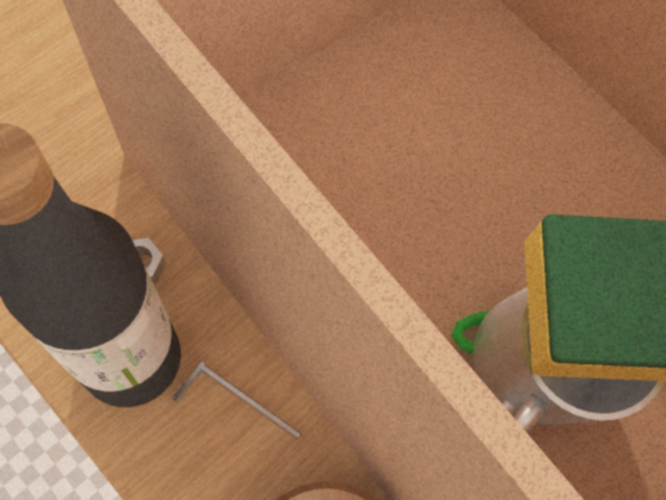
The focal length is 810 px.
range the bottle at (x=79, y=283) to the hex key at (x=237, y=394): 16.7 centimetres.
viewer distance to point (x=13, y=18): 57.3 centimetres.
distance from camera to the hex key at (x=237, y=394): 46.7 centimetres.
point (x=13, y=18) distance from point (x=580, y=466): 48.0 centimetres.
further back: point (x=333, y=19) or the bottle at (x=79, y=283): Point (x=333, y=19).
